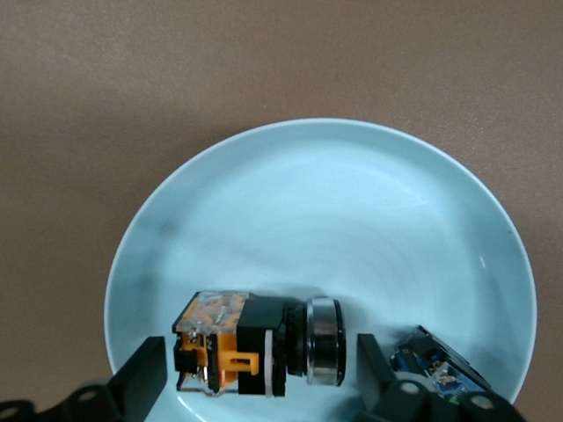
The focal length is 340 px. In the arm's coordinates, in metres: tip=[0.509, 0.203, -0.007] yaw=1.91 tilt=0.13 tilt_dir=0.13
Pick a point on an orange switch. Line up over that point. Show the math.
Orange switch: at (259, 346)
Going straight down, the gripper lands at: (262, 343)
Error right in the image: about 0.003 m
Error up in the image: about 0.019 m
Image right, in the arm's axes = (cos(yaw), sin(yaw)) = (cos(1.91), sin(1.91)) = (-0.333, 0.943)
Image up, in the arm's axes = (-sin(yaw), cos(yaw)) = (-0.943, -0.333)
Move = error right * image right + error up * image up = 0.003 * (-0.333, 0.943) + 0.019 * (-0.943, -0.333) = (-0.019, -0.003) m
New position = tip + move = (0.509, 0.203) + (-0.019, -0.003) = (0.490, 0.200) m
Length of the move = sqrt((-0.019)^2 + (-0.003)^2) = 0.019 m
Lined up before the move (within 0.02 m)? 0.019 < 0.02, so yes
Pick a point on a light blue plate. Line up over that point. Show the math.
Light blue plate: at (352, 229)
Going straight down, the gripper lands at: (262, 343)
Error right in the image: about 0.042 m
Error up in the image: about 0.056 m
Image right, in the arm's axes = (cos(yaw), sin(yaw)) = (cos(1.91), sin(1.91)) = (-0.333, 0.943)
Image up, in the arm's axes = (-sin(yaw), cos(yaw)) = (-0.943, -0.333)
Move = error right * image right + error up * image up = 0.042 * (-0.333, 0.943) + 0.056 * (-0.943, -0.333) = (-0.067, 0.021) m
New position = tip + move = (0.509, 0.203) + (-0.067, 0.021) = (0.442, 0.224) m
Length of the move = sqrt((-0.067)^2 + 0.021^2) = 0.070 m
Lined up before the move (within 0.02 m)? 0.070 >= 0.02, so no
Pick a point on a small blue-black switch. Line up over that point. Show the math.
Small blue-black switch: at (435, 369)
Going straight down, the gripper lands at: (262, 343)
Error right in the image: about 0.075 m
Error up in the image: about 0.000 m
Image right, in the arm's axes = (cos(yaw), sin(yaw)) = (cos(1.91), sin(1.91)) = (-0.333, 0.943)
Image up, in the arm's axes = (-sin(yaw), cos(yaw)) = (-0.943, -0.333)
Move = error right * image right + error up * image up = 0.075 * (-0.333, 0.943) + 0.000 * (-0.943, -0.333) = (-0.025, 0.071) m
New position = tip + move = (0.509, 0.203) + (-0.025, 0.071) = (0.484, 0.274) m
Length of the move = sqrt((-0.025)^2 + 0.071^2) = 0.075 m
Lined up before the move (within 0.02 m)? 0.075 >= 0.02, so no
